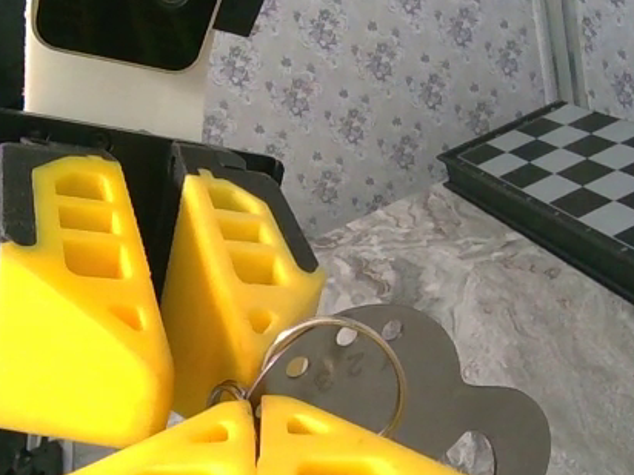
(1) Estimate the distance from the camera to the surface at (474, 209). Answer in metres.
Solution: ~0.714 m.
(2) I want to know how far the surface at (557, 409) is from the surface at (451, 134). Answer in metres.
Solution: ~0.459 m.
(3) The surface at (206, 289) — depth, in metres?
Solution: ~0.119 m.
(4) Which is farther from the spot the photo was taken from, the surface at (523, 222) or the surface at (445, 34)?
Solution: The surface at (445, 34).
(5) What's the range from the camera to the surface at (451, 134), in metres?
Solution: ~0.839 m.
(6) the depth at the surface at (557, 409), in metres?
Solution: ~0.465 m.
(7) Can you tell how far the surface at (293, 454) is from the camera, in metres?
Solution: ~0.075 m.
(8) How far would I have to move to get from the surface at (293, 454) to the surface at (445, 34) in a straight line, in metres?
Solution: ~0.775 m.
